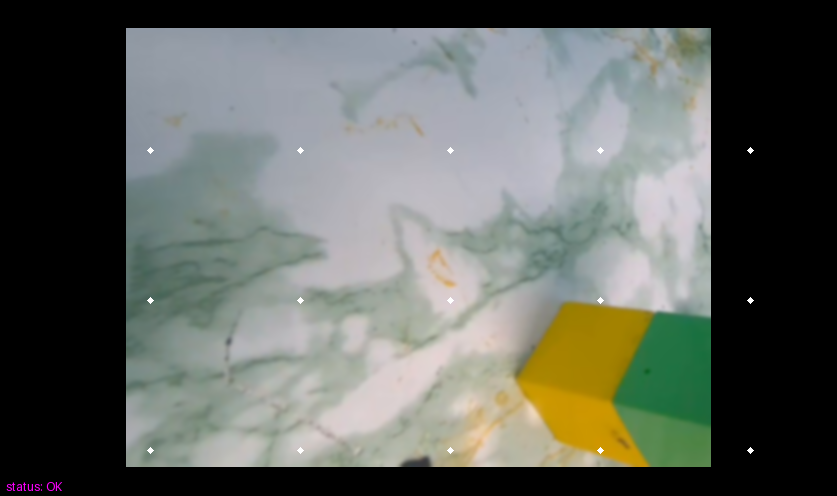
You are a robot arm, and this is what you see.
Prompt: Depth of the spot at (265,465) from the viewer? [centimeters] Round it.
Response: 15

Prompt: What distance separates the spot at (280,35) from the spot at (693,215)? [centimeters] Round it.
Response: 20

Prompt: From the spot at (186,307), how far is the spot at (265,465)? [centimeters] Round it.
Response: 4

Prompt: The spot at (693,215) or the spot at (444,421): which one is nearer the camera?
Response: spot at (444,421)

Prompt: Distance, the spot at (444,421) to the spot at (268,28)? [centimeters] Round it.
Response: 11

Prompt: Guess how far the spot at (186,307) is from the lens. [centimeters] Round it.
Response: 14

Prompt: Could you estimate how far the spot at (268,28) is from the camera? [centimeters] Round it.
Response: 14

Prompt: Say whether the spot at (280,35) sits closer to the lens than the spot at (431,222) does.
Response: Yes.

